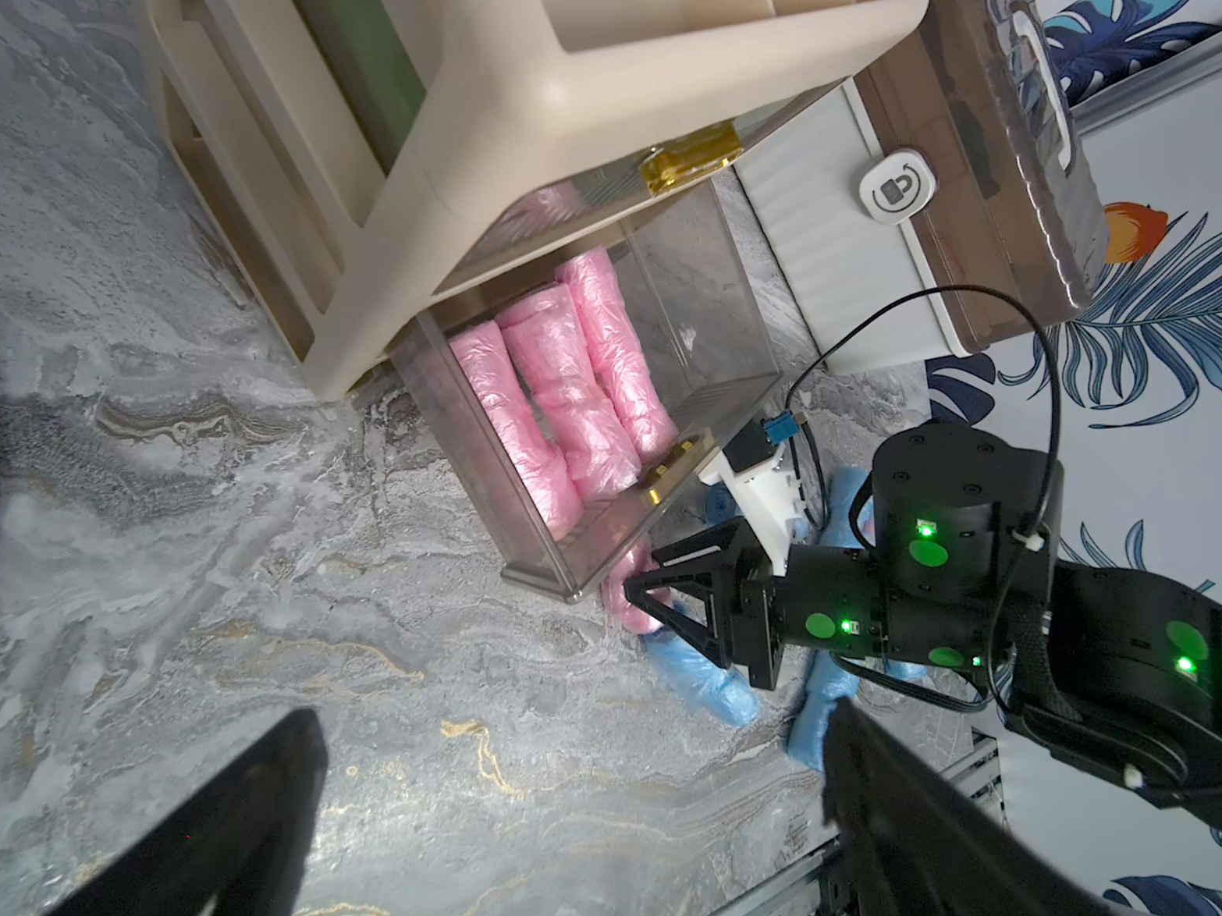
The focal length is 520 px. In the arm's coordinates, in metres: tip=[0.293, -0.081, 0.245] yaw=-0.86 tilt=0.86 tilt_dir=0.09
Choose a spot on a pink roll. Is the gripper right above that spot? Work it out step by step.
Pink roll: at (477, 346)
Spot straight below the gripper: (337, 617)
Gap right in the image ≈ 0.034 m
Gap up in the image ≈ 0.120 m
Image right, in the arm's axes = (cos(yaw), sin(yaw)) = (cos(-0.86), sin(-0.86)) = (0.652, -0.758)
Image up, in the arm's axes = (-sin(yaw), cos(yaw)) = (0.758, 0.652)
Move = gap right · image right + gap up · image up = 0.034 · (0.652, -0.758) + 0.120 · (0.758, 0.652) = (0.113, 0.052) m
Target = tip + move = (0.293, -0.081) + (0.113, 0.052) = (0.406, -0.029) m
Length of the move = √(0.113² + 0.052²) = 0.124 m
Lined up (within 0.02 m)? 0.124 ≥ 0.02, so no
